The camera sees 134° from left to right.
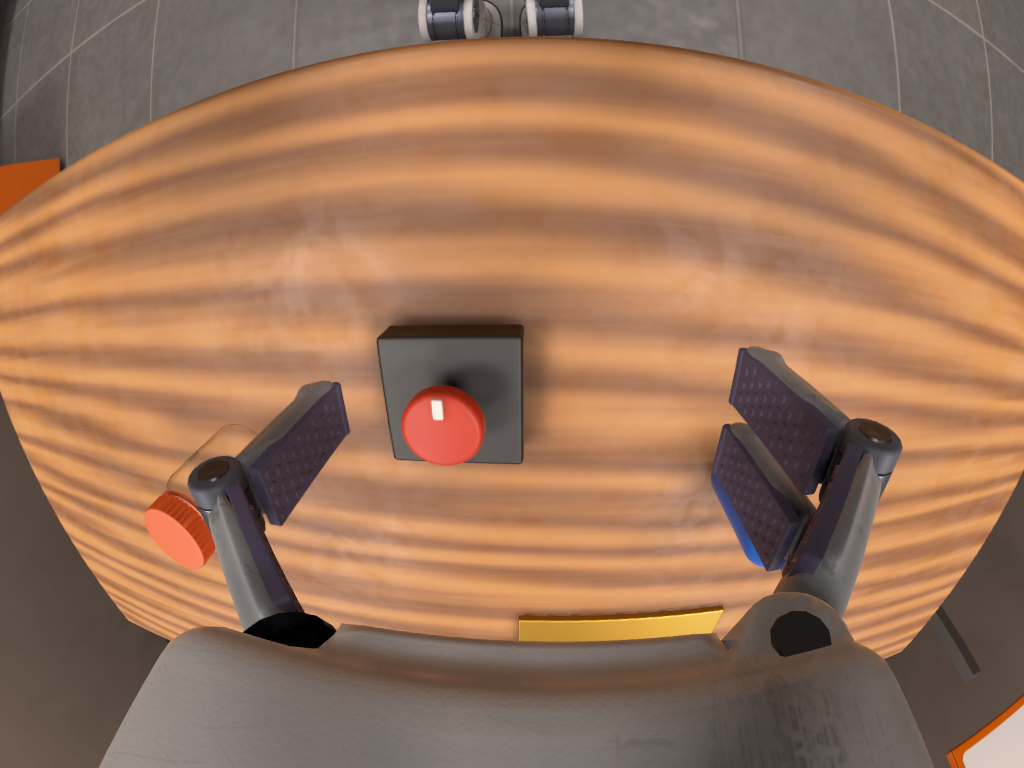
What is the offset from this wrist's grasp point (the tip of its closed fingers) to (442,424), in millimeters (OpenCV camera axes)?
(-45, 14, 107)

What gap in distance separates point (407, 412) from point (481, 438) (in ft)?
0.143

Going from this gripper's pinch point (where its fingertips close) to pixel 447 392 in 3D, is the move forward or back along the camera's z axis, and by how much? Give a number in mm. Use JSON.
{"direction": "forward", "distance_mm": 104}

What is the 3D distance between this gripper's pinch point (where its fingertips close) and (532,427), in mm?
178

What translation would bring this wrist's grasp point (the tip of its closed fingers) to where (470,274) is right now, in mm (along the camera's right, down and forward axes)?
(-33, -76, 134)

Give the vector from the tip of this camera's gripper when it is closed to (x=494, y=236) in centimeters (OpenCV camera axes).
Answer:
(-1.8, -9.7, 12.3)

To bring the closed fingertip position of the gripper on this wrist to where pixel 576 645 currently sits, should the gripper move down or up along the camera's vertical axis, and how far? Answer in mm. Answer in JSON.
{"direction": "down", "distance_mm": 20}

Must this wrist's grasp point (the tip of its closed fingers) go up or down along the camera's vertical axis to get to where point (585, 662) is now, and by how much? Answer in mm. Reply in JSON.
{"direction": "down", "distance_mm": 20}

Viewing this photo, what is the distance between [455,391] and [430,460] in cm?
4.5

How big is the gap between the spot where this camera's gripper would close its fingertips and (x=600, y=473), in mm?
208

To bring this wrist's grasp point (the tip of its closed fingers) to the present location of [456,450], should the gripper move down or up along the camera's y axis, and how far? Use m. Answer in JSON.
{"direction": "down", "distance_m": 0.030}

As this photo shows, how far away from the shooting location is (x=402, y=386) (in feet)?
0.877

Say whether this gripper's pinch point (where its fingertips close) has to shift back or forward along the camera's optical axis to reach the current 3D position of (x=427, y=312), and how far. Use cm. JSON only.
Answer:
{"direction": "forward", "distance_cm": 14.5}

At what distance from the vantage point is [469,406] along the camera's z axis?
23.4cm

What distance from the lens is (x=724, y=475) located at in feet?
0.410

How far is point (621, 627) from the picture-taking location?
1.291 ft

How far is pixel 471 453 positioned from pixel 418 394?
0.045 m

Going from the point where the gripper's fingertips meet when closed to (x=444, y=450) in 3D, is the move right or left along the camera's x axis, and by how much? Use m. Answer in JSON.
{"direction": "left", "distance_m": 0.045}

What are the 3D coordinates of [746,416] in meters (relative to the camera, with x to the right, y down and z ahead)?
(0.067, 0.009, 0.112)

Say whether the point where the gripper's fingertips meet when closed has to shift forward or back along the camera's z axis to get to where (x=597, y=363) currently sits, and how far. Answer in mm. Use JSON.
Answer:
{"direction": "forward", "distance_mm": 154}
